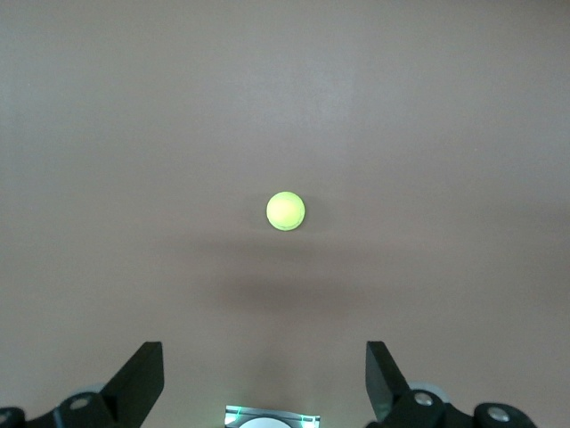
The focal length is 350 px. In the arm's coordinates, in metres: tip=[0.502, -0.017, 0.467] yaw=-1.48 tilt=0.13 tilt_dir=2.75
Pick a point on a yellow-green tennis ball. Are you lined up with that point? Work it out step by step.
Yellow-green tennis ball: at (286, 207)
Where the gripper would land: (296, 204)
Error right in the picture ≈ -0.017 m
Error up in the picture ≈ -0.004 m
Picture right, in the arm's axes = (cos(yaw), sin(yaw)) = (cos(-1.48), sin(-1.48)) = (0.091, -0.996)
Picture up, in the arm's axes = (-sin(yaw), cos(yaw)) = (0.996, 0.091)
Move = error right * picture right + error up * picture up = -0.017 * (0.091, -0.996) + (-0.004) * (0.996, 0.091) = (-0.006, 0.017) m
Goal = tip + move = (0.502, -0.017) + (-0.006, 0.017) = (0.496, 0.000) m
Distance to move = sqrt((-0.006)^2 + 0.017^2) = 0.018 m
Lined up (within 0.02 m)? 0.018 < 0.02, so yes
